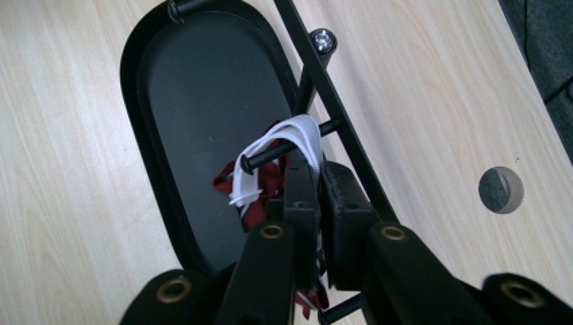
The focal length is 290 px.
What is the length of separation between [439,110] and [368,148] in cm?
8.9

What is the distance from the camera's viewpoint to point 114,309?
276 mm

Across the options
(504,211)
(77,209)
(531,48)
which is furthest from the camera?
(531,48)

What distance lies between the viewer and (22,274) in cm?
27.6

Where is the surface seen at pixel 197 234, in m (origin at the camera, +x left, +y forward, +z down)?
(0.085, 0.285, 0.070)

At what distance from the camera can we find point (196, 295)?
5.3cm

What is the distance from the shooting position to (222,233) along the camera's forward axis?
28.6cm

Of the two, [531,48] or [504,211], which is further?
[531,48]

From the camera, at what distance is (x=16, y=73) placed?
0.295 metres

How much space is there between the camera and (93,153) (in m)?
0.291

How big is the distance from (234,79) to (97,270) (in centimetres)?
22.8

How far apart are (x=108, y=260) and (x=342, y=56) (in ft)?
1.021

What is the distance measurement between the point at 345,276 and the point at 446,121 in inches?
11.37

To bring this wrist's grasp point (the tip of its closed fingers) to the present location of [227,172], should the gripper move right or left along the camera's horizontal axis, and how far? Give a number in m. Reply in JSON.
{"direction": "left", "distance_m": 0.066}

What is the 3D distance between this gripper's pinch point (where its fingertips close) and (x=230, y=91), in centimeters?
21.2

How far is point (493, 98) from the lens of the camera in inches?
12.43

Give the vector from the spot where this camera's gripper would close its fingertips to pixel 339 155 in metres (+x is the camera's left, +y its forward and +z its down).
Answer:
(-0.046, 0.188, -0.014)

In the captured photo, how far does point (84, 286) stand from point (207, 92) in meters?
0.220

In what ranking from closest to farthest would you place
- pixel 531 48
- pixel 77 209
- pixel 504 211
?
1. pixel 77 209
2. pixel 504 211
3. pixel 531 48

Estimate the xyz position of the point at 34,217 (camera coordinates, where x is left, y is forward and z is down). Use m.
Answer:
(0.243, 0.282, 0.053)

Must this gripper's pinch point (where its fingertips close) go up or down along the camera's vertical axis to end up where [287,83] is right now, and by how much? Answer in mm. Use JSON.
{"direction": "up", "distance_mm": 86}

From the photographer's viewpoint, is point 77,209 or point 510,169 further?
point 510,169

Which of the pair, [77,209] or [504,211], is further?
[504,211]

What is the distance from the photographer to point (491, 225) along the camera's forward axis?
0.302m

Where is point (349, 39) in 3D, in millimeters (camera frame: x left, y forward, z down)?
(-68, 313, -131)

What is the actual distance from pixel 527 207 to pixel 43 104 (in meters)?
0.509

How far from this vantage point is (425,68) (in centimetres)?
31.4
